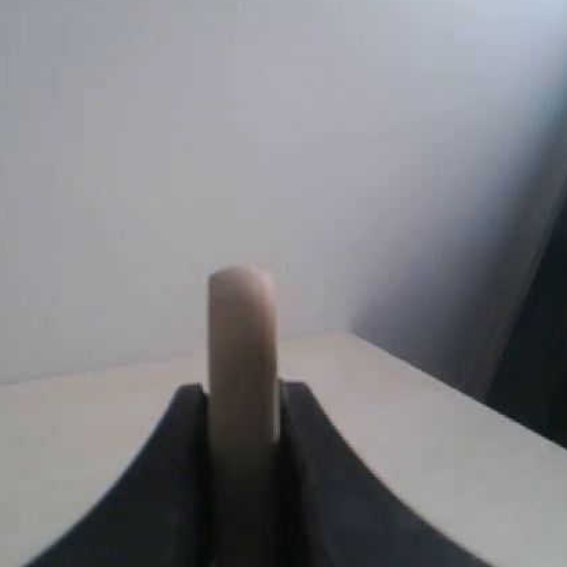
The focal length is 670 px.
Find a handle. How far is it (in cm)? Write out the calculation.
Location: (244, 407)
Endpoints: (208, 438), (279, 438)
Size in pixels = 279 - 208 = 71 px
Physical size ~ 1.0 cm
Distance = focal length * physical size / size in pixels = 670 * 1.0 / 71 = 9.4 cm
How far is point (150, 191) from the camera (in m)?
0.59
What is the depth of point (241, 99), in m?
0.62
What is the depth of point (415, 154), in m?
0.89
